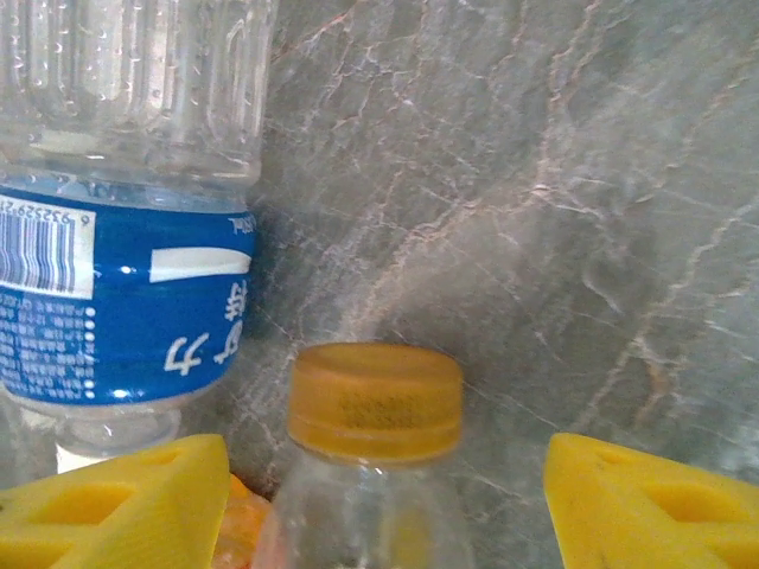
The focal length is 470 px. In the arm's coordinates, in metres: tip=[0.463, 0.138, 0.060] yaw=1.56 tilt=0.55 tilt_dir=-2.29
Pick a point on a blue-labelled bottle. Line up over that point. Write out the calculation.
Blue-labelled bottle: pixel (119, 307)
Going straight down, the gripper lands at: (386, 454)
Offset right in the picture ≈ -0.056 m
Offset up in the picture ≈ 0.029 m
Picture right, in the arm's axes = (cos(yaw), sin(yaw)) = (cos(1.56), sin(1.56)) = (0.011, 1.000)
Picture up, in the arm's axes = (-sin(yaw), cos(yaw)) = (-1.000, 0.011)
Move = offset right × picture right + offset up × picture up = -0.056 × (0.011, 1.000) + 0.029 × (-1.000, 0.011) = (-0.030, -0.056) m
Target = tip + move = (0.463, 0.138) + (-0.030, -0.056) = (0.433, 0.082) m
Length of the move = √((-0.030)² + (-0.056)²) = 0.064 m
Lined up before moving (within 0.02 m)? 0.064 ≥ 0.02, so no
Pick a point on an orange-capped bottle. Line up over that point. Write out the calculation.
Orange-capped bottle: pixel (376, 400)
Going straight down, the gripper lands at: (386, 454)
Offset right in the picture ≈ -0.001 m
Offset up in the picture ≈ 0.013 m
Picture right, in the arm's axes = (cos(yaw), sin(yaw)) = (cos(1.56), sin(1.56)) = (0.011, 1.000)
Picture up, in the arm's axes = (-sin(yaw), cos(yaw)) = (-1.000, 0.011)
Move = offset right × picture right + offset up × picture up = -0.001 × (0.011, 1.000) + 0.013 × (-1.000, 0.011) = (-0.013, -0.001) m
Target = tip + move = (0.463, 0.138) + (-0.013, -0.001) = (0.450, 0.137) m
Length of the move = √((-0.013)² + (-0.001)²) = 0.013 m
Lined up before moving (within 0.02 m)? 0.013 < 0.02, so yes
